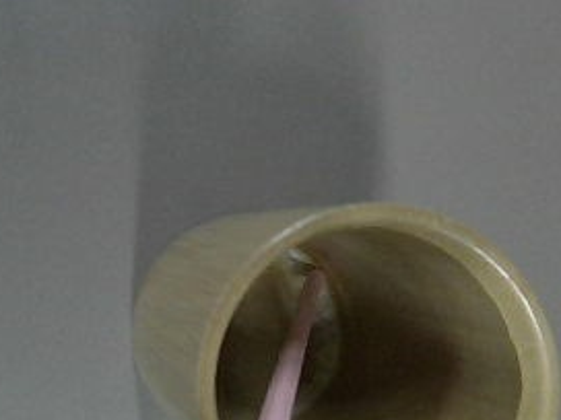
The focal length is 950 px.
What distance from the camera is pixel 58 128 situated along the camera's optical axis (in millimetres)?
316

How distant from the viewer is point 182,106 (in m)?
0.33

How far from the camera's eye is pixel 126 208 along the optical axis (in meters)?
0.32

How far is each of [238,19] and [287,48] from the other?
0.02 m

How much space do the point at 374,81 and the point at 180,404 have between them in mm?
164

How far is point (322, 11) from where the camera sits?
0.34 metres

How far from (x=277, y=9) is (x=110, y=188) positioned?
8.6 cm

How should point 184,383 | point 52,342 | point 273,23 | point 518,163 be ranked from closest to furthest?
point 184,383, point 52,342, point 273,23, point 518,163

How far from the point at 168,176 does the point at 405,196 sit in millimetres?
85

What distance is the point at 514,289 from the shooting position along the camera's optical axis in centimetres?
21.5

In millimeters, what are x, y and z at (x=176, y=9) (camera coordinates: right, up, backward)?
(-36, 69, -328)

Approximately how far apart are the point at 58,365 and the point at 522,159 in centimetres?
18.1

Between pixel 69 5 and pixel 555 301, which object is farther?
pixel 555 301

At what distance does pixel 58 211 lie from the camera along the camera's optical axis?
1.036 feet

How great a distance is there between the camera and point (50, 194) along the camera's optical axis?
31.5 centimetres

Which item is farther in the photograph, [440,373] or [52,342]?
[52,342]

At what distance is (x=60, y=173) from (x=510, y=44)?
6.63 inches

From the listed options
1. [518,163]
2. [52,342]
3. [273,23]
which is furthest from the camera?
[518,163]

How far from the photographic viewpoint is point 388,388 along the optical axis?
284mm

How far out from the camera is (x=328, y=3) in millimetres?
343

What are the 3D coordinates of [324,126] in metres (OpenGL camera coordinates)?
(0.015, 0.029, -0.341)

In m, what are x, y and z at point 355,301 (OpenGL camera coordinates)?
(0.023, -0.029, -0.309)
